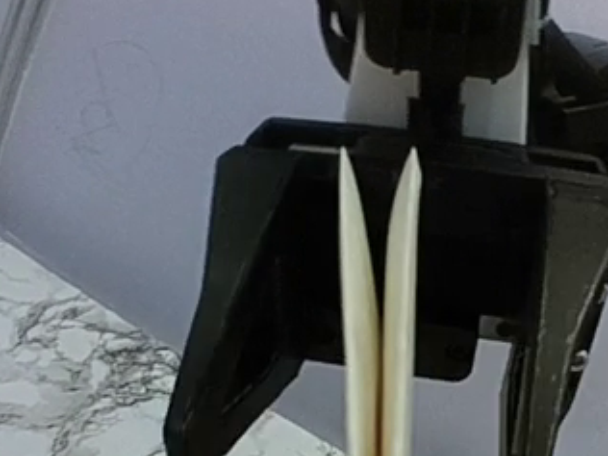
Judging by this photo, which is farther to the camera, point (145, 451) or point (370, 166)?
point (145, 451)

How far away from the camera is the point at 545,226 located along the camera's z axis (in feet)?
0.449

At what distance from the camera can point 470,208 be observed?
15.6 centimetres

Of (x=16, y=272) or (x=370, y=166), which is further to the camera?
(x=16, y=272)

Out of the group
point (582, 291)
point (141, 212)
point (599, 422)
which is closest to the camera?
point (582, 291)

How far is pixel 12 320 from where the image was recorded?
1.858 ft

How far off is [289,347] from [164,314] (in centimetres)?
55.7

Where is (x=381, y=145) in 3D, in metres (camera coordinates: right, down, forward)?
(0.020, -0.021, 0.165)

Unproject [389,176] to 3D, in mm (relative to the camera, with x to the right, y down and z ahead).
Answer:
(20, -12, 154)

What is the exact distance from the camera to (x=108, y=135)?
0.695m

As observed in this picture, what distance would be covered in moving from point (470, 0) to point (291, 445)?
52.2cm

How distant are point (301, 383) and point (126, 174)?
295mm

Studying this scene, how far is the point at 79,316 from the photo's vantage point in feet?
2.042

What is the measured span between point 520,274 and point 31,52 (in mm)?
695

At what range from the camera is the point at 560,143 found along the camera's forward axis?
0.225 m

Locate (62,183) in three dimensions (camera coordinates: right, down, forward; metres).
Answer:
(-0.281, -0.056, 0.725)

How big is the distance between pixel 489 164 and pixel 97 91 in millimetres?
617

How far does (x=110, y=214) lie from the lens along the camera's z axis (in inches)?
28.02

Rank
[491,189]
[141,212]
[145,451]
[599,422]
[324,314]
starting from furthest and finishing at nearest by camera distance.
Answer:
[141,212], [599,422], [145,451], [324,314], [491,189]

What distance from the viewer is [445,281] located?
6.68 inches

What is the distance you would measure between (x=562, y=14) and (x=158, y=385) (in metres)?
0.500

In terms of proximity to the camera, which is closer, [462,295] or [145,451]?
[462,295]

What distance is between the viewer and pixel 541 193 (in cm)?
14.9
